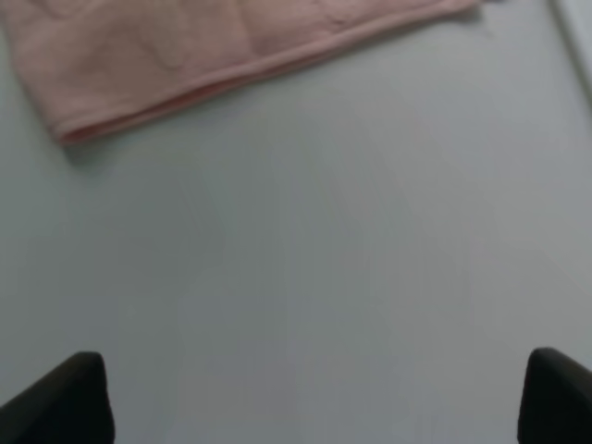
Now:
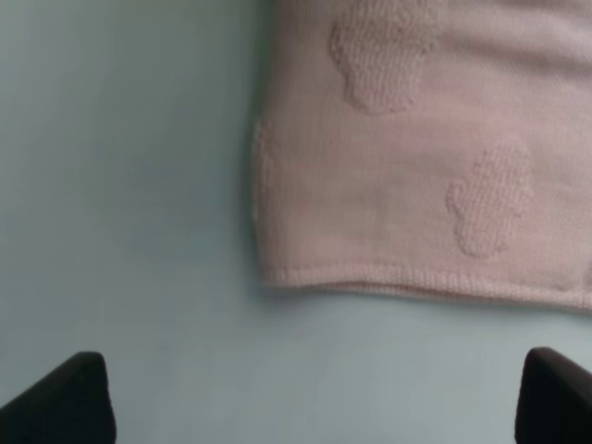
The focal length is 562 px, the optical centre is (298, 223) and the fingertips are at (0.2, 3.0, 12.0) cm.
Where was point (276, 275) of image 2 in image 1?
[54, 130]
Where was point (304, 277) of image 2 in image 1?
[73, 125]
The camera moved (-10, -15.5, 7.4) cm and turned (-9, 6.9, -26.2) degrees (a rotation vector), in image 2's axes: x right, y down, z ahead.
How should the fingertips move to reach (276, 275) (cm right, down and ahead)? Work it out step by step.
Match in image 1: (54, 130)
Lens distortion: small
With the camera's turn undone = (54, 130) rotated by (9, -6.9, 26.2) degrees = (51, -98)
Disparity in y = -98 − 275 = -373 px
Pixels from centre = -98 − 223 = -321 px
Depth = (focal length × move down − pixels from centre × move ahead) / disparity = (562 × (-15.5) − (-321) × 7.4) / (-373) = (-8711 − (-2375.4)) / (-373) = -6335.6 / (-373) = 17.0 cm
Right of the camera = (x − centre x) × depth / focal length = (276 − 298) × 17.0 / 562 = -0.7 cm
Down from the camera = (y − centre y) × depth / focal length = (275 − 223) × 17.0 / 562 = 1.6 cm
From the fingertips = (right, down, depth) − fingertips = (-0.7, 1.6, 17.0) − (0.2, 3.0, 12.0) = (-0.9, -1.4, 5.0) cm
Between the fingers? no
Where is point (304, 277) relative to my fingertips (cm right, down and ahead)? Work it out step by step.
Match in image 1: (73, 125)
Lens distortion: small
With the camera's turn undone = (73, 125) rotated by (9, -6.9, 26.2) degrees = (74, -92)
Disparity in y = -92 − 277 = -369 px
Pixels from centre = -92 − 223 = -315 px
Depth = (focal length × move down − pixels from centre × move ahead) / disparity = (562 × (-15.5) − (-315) × 7.4) / (-369) = (-8711 − (-2331)) / (-369) = -6380 / (-369) = 17.3 cm
Right of the camera = (x − centre x) × depth / focal length = (304 − 298) × 17.3 / 562 = 0.2 cm
Down from the camera = (y − centre y) × depth / focal length = (277 − 223) × 17.3 / 562 = 1.7 cm
From the fingertips = (right, down, depth) − fingertips = (0.2, 1.7, 17.3) − (0.2, 3.0, 12.0) = (0.0, -1.3, 5.3) cm
Between the fingers? no
